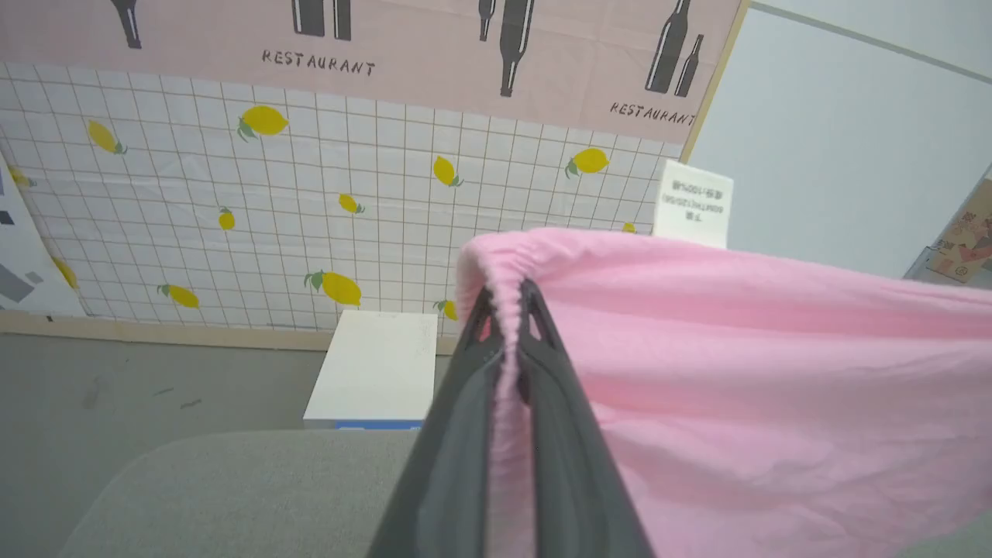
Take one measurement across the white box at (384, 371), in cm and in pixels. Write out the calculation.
Actual size ≈ 22.1 cm
Edge pixels: (321, 368), (434, 374)
Apparent size = sqrt((434 - 321)^2 + (374 - 368)^2) = 113 px
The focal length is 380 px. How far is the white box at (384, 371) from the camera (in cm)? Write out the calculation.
Depth = focal length * actual size / apparent size = 380 * 22.1 / 113 = 74.3 cm
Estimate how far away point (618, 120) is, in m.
0.708
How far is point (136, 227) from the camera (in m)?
0.722
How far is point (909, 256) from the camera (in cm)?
121.5
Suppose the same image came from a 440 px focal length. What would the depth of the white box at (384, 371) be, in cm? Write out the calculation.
Depth = focal length * actual size / apparent size = 440 * 22.1 / 113 = 86.1 cm
